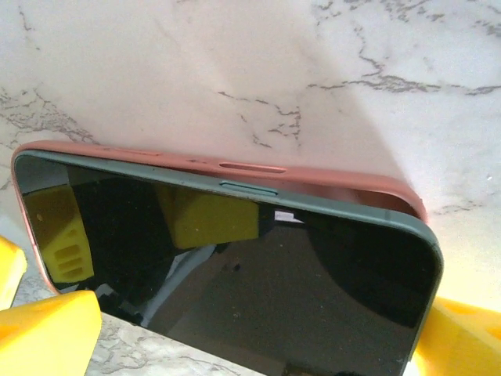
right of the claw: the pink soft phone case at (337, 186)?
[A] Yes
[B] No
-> A
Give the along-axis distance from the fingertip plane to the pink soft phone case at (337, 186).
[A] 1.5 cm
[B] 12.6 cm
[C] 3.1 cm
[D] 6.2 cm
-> A
